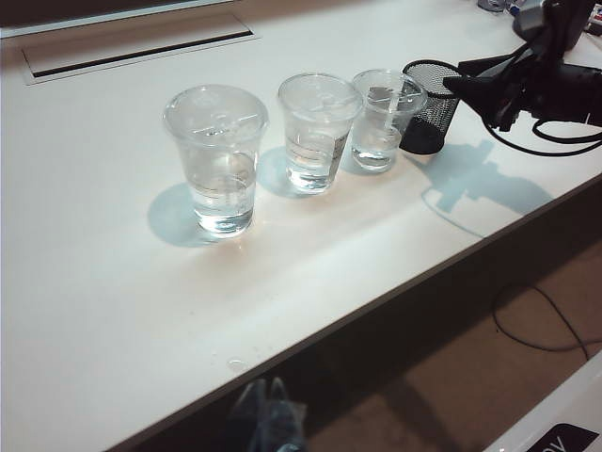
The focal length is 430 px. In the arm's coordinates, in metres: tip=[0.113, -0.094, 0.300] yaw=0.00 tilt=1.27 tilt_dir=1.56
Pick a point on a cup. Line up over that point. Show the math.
Cup: pixel (216, 122)
Where the gripper would land: below the image
Error right in the image ≈ -0.072 m
Error up in the image ≈ 0.300 m
Image right, in the arm's axes = (cos(yaw), sin(yaw)) = (cos(0.00), sin(0.00)) = (1.000, 0.000)
Image up, in the arm's axes = (-sin(yaw), cos(yaw)) = (0.000, 1.000)
Move = error right × image right + error up × image up = -0.072 × (1.000, 0.000) + 0.300 × (0.000, 1.000) = (-0.072, 0.300) m
Goal = tip + move = (0.113, -0.094) + (-0.072, 0.300) = (0.041, 0.206) m
Length of the move = √((-0.072)² + 0.300²) = 0.309 m
Lined up before moving (within 0.02 m)? 0.309 ≥ 0.02, so no
